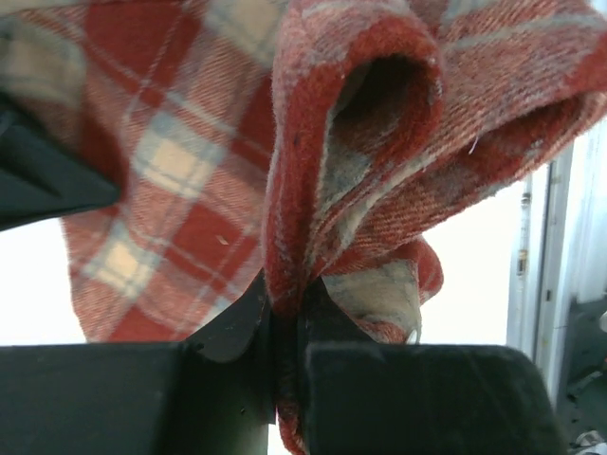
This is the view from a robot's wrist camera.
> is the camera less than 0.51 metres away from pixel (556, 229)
Yep
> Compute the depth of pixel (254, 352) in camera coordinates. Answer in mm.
It's roughly 75 millimetres from the lens.
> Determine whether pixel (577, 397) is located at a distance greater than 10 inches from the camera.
Yep
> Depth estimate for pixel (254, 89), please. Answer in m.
0.185 metres or so.
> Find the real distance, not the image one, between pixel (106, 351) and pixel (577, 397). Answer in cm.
44.8 centimetres
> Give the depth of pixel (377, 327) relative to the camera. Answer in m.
Around 0.140 metres.
